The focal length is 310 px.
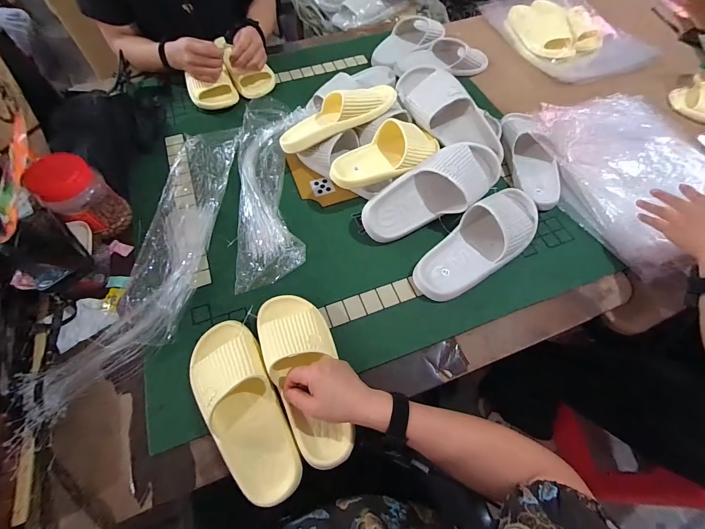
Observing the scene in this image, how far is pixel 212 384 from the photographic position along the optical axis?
0.422 meters

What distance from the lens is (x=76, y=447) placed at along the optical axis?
435mm

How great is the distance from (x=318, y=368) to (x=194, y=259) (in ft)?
1.023

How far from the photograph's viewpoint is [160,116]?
2.429ft

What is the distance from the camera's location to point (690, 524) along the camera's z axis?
3.039ft

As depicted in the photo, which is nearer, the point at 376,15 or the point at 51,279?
the point at 51,279

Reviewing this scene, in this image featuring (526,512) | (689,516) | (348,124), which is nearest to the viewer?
(526,512)

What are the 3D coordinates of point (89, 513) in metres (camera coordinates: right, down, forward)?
(-0.345, 0.327, 0.413)

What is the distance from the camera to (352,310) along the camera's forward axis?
0.535m

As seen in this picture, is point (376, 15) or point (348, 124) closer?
point (348, 124)

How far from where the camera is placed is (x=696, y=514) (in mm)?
930

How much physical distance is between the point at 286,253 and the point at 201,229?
174mm

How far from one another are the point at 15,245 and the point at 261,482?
53.1 cm

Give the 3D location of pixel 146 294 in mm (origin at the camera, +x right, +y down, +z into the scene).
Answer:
(-344, 49, 526)

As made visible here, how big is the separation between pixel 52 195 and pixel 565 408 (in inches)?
50.74

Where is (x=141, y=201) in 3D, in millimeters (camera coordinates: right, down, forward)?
(-423, -127, 631)

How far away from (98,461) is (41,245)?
1.228 feet

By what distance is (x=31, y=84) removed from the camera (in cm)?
60.4

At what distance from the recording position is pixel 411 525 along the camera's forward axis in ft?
1.382

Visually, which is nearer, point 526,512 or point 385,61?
point 526,512

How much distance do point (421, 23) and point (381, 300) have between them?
830mm

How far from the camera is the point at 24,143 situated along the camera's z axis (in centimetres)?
45.0

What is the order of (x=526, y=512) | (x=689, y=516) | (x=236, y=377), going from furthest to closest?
1. (x=689, y=516)
2. (x=236, y=377)
3. (x=526, y=512)
